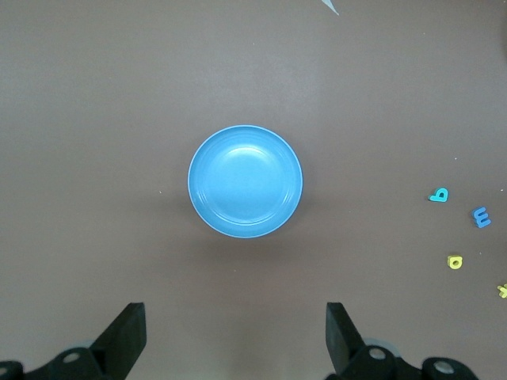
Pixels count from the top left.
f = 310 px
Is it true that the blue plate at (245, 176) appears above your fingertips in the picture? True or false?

true

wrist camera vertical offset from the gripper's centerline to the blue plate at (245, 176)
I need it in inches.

up 2.3 inches

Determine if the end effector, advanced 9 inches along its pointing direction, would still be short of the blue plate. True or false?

true

